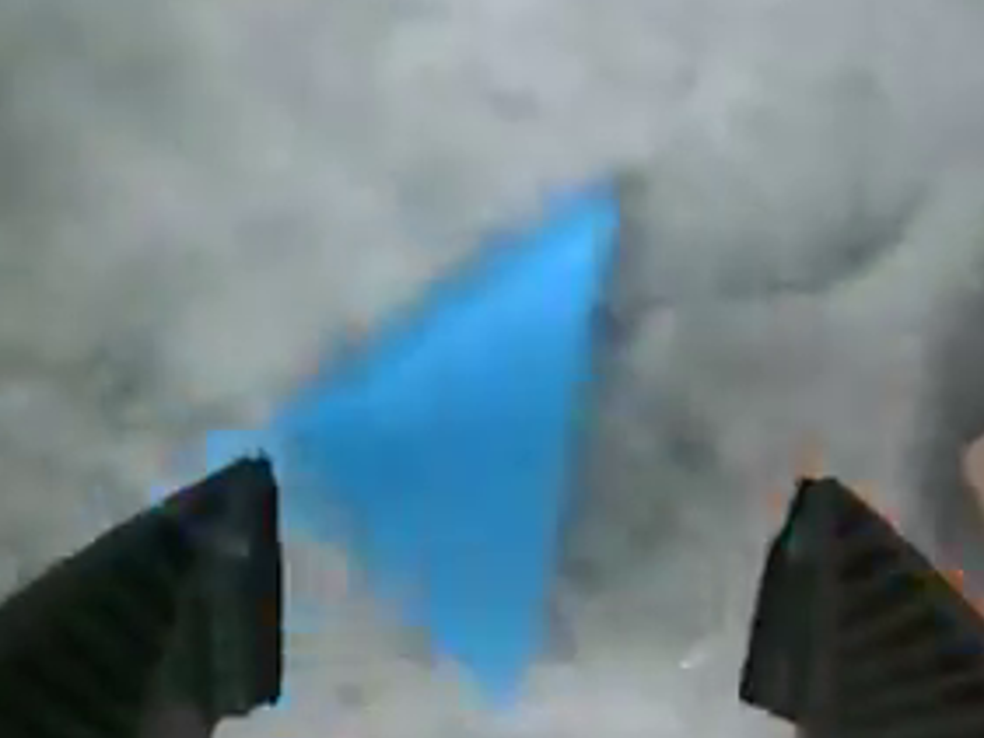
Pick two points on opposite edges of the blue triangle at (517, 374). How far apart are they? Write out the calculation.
Actual size ≈ 3.7 cm
Opposite edges: (362, 562), (614, 258)
Size in the image = √((614 - 362)² + (562 - 258)²) = 395 px
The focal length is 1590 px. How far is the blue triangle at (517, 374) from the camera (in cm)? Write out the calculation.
Depth = focal length × actual size / size in the image = 1590 × 3.7 / 395 = 14.9 cm
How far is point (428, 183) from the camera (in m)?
0.14
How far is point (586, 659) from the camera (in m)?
0.15
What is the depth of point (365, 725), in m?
0.16
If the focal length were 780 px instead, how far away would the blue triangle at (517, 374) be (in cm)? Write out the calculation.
Depth = focal length × actual size / size in the image = 780 × 3.7 / 395 = 7.3 cm
